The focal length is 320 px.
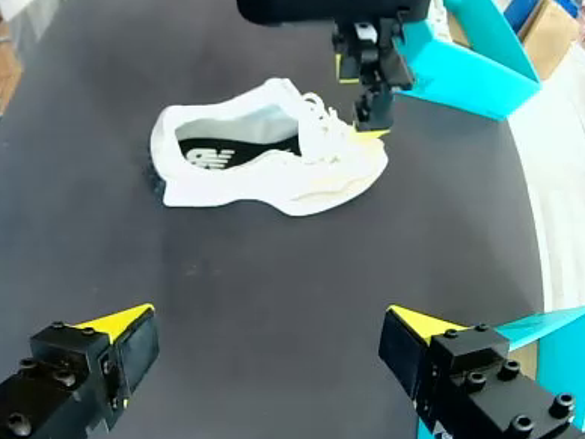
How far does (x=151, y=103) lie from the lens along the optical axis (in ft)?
1.283

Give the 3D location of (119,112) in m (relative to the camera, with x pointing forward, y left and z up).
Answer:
(0.377, 0.239, 0.147)

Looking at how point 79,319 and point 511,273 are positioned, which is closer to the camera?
point 79,319

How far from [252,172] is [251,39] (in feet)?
0.992

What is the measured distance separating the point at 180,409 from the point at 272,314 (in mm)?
160

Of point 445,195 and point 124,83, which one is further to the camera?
point 445,195

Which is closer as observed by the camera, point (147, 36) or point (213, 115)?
point (213, 115)

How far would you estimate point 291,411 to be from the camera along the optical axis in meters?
0.331

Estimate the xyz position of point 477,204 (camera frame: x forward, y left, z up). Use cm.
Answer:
(47.9, -31.7, 2.0)

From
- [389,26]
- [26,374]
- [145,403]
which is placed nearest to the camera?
[26,374]

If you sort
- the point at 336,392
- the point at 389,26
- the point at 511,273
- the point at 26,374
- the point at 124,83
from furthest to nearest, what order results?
the point at 511,273 → the point at 124,83 → the point at 336,392 → the point at 389,26 → the point at 26,374

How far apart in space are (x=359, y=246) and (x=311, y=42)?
352 mm

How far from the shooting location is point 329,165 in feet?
1.130

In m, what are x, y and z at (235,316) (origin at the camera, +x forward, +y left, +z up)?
(0.348, 0.063, -0.111)

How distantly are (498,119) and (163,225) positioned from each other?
67.6 centimetres

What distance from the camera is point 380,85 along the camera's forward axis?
0.540ft

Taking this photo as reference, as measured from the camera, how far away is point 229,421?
31.1 centimetres

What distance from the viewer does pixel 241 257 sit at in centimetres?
36.8

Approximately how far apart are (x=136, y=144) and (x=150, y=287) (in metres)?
0.186

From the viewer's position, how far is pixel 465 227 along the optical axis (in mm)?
459

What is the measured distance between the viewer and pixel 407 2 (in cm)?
13.6

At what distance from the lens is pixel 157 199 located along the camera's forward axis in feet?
1.183

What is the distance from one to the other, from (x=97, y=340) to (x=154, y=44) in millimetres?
500
